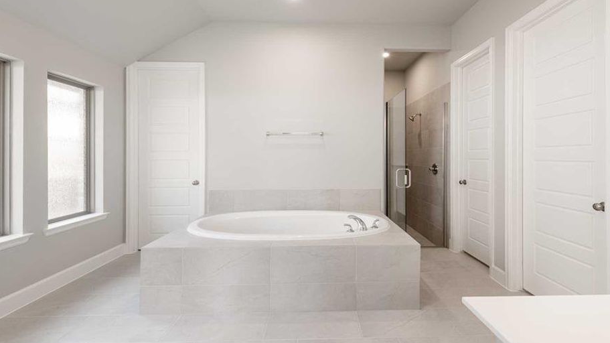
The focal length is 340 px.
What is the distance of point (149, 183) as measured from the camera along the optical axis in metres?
3.64

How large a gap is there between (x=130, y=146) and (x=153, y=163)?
0.89ft

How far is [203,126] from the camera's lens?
3559 mm

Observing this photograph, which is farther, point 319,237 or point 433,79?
point 433,79

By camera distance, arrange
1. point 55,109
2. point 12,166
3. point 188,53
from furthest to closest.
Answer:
point 188,53 → point 55,109 → point 12,166

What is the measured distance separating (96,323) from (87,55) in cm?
217

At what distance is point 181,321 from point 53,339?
639 millimetres

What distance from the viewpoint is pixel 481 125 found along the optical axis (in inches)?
119

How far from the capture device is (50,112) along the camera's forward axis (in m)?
2.80

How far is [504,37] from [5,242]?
3688mm

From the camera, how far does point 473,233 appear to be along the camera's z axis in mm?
3265

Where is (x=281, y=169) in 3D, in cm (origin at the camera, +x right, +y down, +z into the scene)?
(-24, -3, 359)

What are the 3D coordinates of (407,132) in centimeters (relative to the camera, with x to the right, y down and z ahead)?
(135, -51, 443)

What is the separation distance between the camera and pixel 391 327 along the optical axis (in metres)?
1.99

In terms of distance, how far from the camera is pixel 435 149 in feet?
12.6

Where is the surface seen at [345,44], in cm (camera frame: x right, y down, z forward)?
(42, -133, 354)

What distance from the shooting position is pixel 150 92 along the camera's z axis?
3606mm

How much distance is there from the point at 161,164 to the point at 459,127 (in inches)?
121

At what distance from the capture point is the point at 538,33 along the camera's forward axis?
224cm

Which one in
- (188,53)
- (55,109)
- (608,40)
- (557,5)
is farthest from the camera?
(188,53)

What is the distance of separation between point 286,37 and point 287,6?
1.32 feet

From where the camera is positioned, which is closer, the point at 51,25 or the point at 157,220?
the point at 51,25

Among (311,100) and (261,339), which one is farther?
(311,100)
